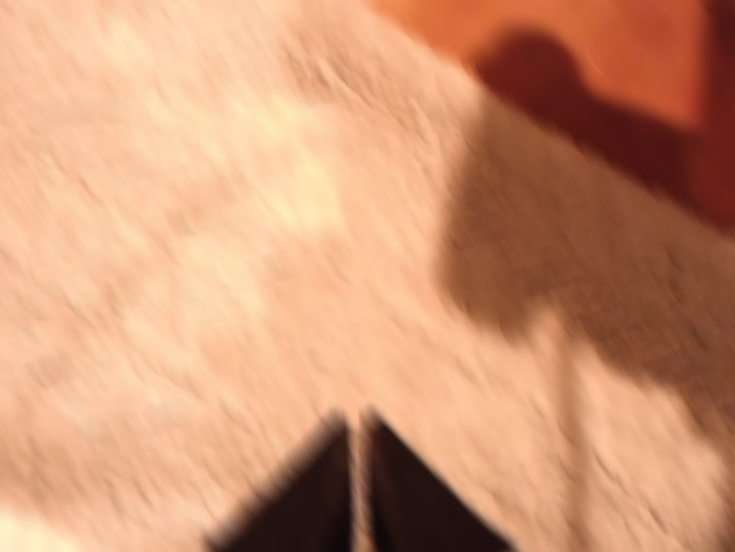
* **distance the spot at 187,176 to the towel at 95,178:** 2.1 centimeters
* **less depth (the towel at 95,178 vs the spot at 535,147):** The towel at 95,178
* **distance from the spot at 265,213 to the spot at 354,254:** 2.3 centimeters
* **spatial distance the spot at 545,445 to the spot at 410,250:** 5.6 centimeters
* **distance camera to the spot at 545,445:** 19.8 centimeters
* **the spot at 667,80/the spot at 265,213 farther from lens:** The spot at 667,80
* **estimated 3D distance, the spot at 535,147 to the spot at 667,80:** 5.4 centimeters
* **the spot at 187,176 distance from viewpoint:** 19.4 centimeters
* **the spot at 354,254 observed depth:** 19.9 centimeters
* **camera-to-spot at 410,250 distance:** 20.4 centimeters
